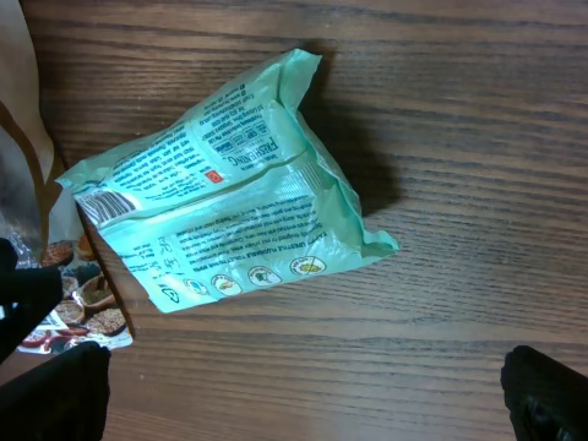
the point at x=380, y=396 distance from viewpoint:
8.0 in
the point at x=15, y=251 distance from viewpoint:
6.7 in
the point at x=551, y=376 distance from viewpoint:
2.9 in
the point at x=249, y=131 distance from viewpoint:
4.8 in
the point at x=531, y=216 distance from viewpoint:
5.4 in
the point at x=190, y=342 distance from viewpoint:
8.8 in
